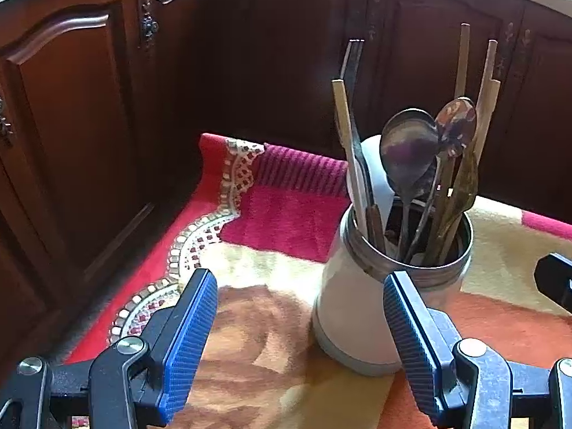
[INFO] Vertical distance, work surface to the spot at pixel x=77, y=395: 19 centimetres
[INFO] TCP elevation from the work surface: 16 centimetres
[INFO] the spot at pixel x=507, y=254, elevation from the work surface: 3 centimetres
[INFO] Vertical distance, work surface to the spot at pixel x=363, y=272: 11 centimetres
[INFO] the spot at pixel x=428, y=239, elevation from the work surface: 10 centimetres
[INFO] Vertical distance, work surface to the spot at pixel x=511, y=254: 3 centimetres
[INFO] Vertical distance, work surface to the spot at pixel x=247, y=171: 3 centimetres
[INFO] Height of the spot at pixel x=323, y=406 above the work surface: 0 centimetres
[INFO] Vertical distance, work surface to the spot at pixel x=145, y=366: 19 centimetres
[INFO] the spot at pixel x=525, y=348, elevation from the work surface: 0 centimetres
